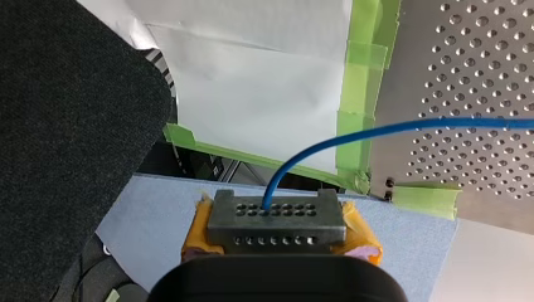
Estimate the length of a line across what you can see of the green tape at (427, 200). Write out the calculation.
Physical size ≈ 3.7 cm
Edges: (422, 211), (427, 184)
Size in pixels = √((427 - 422)² + (211 - 184)²) = 27 px
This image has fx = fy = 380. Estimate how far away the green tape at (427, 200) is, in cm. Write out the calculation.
Distance = focal length × physical size / size in pixels = 380 × 3.7 / 27 = 52.1 cm
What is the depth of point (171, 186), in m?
0.606
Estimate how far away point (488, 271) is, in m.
0.817
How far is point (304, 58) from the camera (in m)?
0.409
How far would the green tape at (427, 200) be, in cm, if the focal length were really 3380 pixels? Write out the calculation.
Distance = focal length × physical size / size in pixels = 3380 × 3.7 / 27 = 463.2 cm
